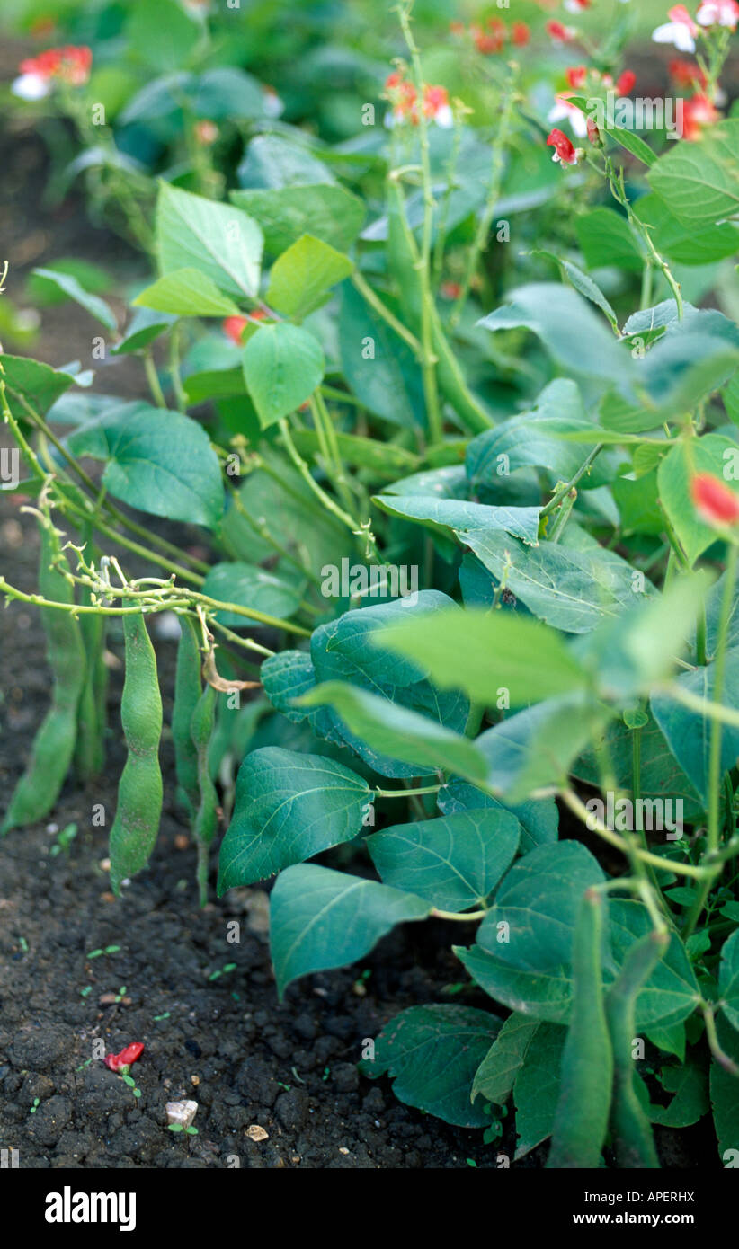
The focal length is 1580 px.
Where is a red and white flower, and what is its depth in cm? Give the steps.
Pixel: (53, 71)
Endpoints: (10, 89), (92, 55)
Apparent size = √((92 - 10)² + (89 - 55)²) = 89 px
Actual size ≈ 6.8 cm
Depth = focal length · actual size / apparent size = 1580 · 6.8 / 89 = 120.7 cm
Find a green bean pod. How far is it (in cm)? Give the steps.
Pixel: (140, 759)
Endpoints: (118, 892), (143, 617)
Apparent size = √((143 - 118)² + (892 - 617)²) = 276 px
Actual size ≈ 15.0 cm
Depth = focal length · actual size / apparent size = 1580 · 15.0 / 276 = 85.9 cm
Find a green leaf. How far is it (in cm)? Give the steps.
Pixel: (489, 656)
Endpoints: (384, 633), (584, 676)
Apparent size = √((584 - 384)² + (676 - 633)²) = 205 px
Actual size ≈ 8.1 cm
Depth = focal length · actual size / apparent size = 1580 · 8.1 / 205 = 62.4 cm
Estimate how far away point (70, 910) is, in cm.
95.5
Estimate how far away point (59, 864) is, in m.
0.991
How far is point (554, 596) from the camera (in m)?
0.806
